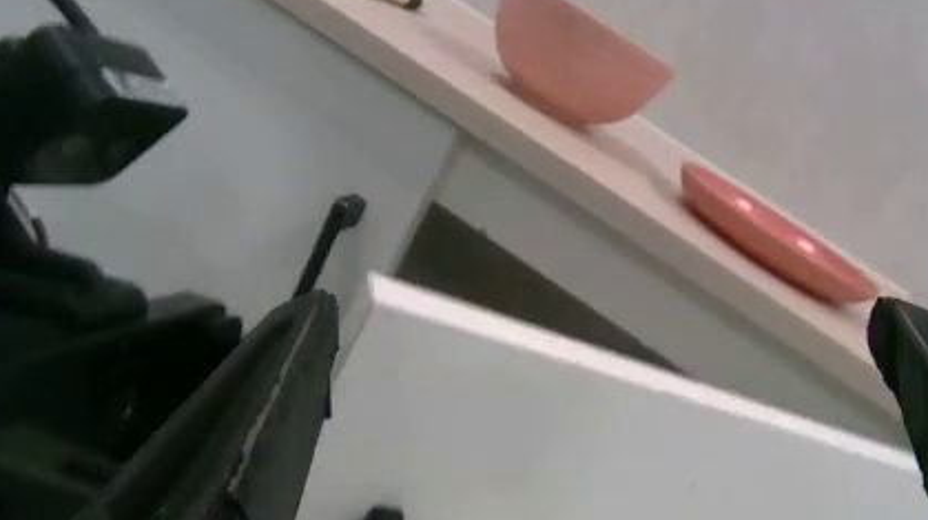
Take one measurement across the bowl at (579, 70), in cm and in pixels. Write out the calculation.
Real span: about 12.5 cm
Endpoints: (496, 17), (639, 109)
Span in the image = sqrt((639 - 496)^2 + (109 - 17)^2) = 170 px
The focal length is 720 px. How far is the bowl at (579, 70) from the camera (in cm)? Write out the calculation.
Distance = focal length * real span / span in the image = 720 * 12.5 / 170 = 52.9 cm
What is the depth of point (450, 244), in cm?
46.2
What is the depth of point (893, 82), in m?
0.89
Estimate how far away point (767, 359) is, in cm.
41.8
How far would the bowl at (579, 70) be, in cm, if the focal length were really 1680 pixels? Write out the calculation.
Distance = focal length * real span / span in the image = 1680 * 12.5 / 170 = 123.5 cm
